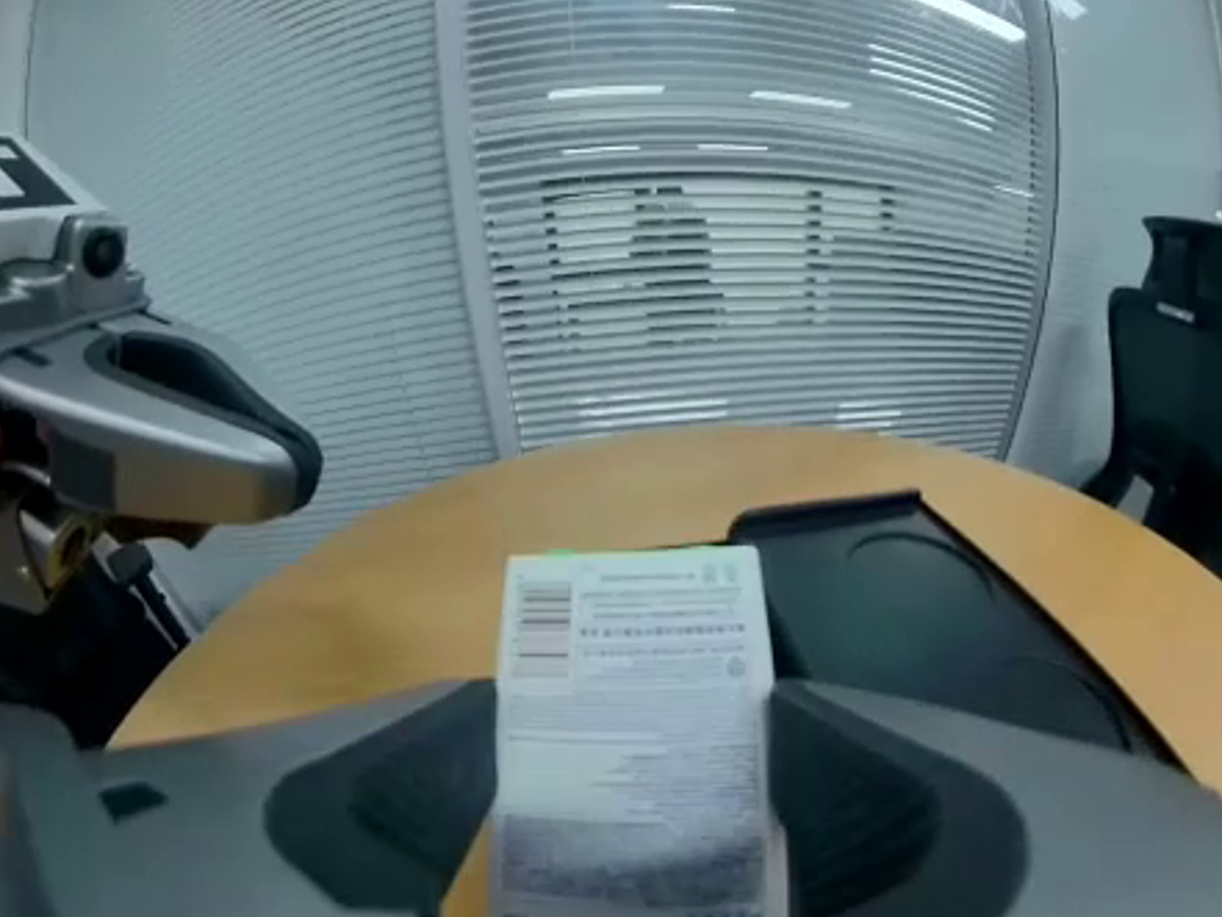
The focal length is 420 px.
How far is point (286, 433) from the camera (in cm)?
10.9
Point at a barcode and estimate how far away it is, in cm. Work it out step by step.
Pixel: (541, 608)
Edge pixels: (543, 583), (543, 677)
Apparent size = 677 − 583 = 94 px
Physical size ≈ 2.5 cm
Distance = focal length × physical size / apparent size = 420 × 2.5 / 94 = 11.2 cm
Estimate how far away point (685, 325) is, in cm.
64.2
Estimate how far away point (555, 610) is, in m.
0.11
